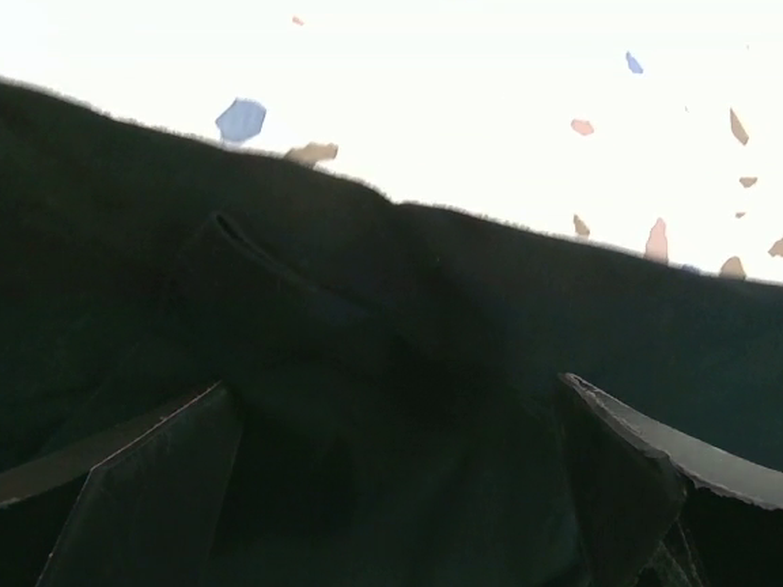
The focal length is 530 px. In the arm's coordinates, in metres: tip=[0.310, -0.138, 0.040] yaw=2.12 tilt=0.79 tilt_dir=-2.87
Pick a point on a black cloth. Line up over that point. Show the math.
Black cloth: pixel (392, 343)
Where the gripper would land: (382, 372)
Offset right in the picture ≈ 0.004 m
Offset up in the picture ≈ 0.010 m
Picture right, in the arm's axes = (cos(yaw), sin(yaw)) = (cos(2.12), sin(2.12)) = (-0.522, 0.853)
Picture up, in the arm's axes = (-sin(yaw), cos(yaw)) = (-0.853, -0.522)
Move = offset right × picture right + offset up × picture up = 0.004 × (-0.522, 0.853) + 0.010 × (-0.853, -0.522) = (-0.011, -0.002) m
Goal = tip + move = (0.310, -0.138) + (-0.011, -0.002) = (0.299, -0.140) m
Distance to move = √((-0.011)² + (-0.002)²) = 0.011 m
Lined up to begin with (within 0.02 m)? 0.011 < 0.02, so yes
